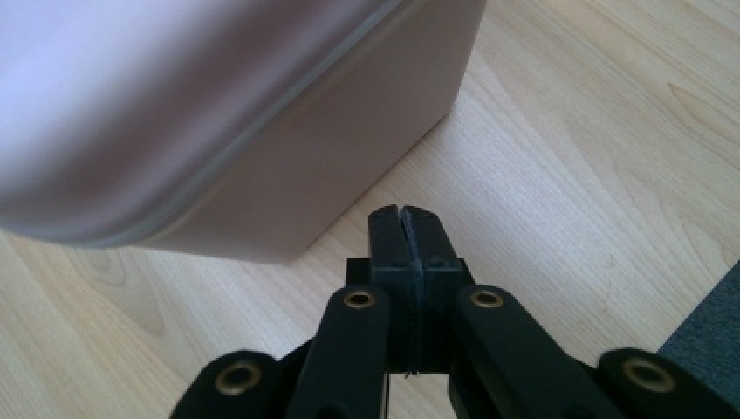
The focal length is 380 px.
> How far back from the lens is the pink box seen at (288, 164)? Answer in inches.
Roughly 4.4 in.
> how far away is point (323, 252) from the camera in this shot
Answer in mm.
Roughly 202 mm.
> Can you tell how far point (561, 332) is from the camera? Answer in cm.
Roughly 18.4 cm.
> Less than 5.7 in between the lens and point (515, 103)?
Nope.
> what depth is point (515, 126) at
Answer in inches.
Roughly 8.1 in.
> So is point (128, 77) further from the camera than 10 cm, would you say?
Nope.
